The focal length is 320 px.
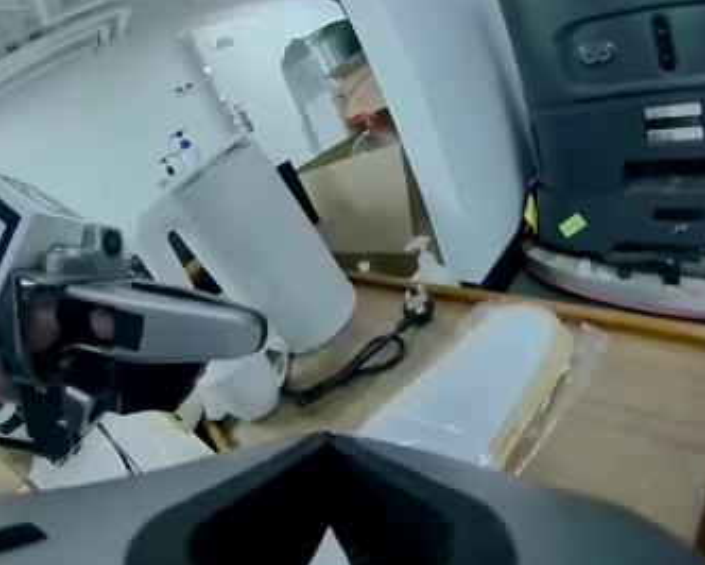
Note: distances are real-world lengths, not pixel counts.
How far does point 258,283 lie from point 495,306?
25.3 centimetres

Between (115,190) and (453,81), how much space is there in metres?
2.908

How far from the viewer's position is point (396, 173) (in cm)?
72.0

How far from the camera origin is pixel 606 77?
0.409 meters

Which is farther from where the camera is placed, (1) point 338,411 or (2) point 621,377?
(1) point 338,411

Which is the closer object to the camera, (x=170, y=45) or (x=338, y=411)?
(x=338, y=411)

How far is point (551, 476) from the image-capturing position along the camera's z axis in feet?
0.565

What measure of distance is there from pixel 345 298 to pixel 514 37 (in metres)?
0.612

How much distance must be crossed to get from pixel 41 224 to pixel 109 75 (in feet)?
11.141

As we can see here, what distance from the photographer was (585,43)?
1.308 ft

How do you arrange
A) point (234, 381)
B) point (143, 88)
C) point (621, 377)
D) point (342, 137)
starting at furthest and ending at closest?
point (143, 88)
point (342, 137)
point (234, 381)
point (621, 377)

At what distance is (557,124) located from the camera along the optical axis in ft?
1.725

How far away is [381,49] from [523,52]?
0.910 feet

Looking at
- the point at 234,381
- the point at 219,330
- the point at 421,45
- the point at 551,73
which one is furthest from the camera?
the point at 421,45

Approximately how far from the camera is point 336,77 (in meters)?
1.216

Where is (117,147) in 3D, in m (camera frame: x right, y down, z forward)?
(-2.061, -1.203, 2.324)

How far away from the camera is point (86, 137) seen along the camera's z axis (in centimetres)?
214.4

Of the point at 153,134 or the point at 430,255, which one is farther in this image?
the point at 153,134

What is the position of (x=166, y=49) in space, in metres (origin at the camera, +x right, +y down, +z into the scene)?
(-1.751, -2.237, 2.402)

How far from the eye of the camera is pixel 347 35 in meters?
1.497

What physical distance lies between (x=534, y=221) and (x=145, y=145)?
308.7 centimetres

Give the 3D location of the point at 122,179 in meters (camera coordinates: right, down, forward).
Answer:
(-2.023, -0.918, 2.388)

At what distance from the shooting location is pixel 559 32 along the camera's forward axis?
0.417 m
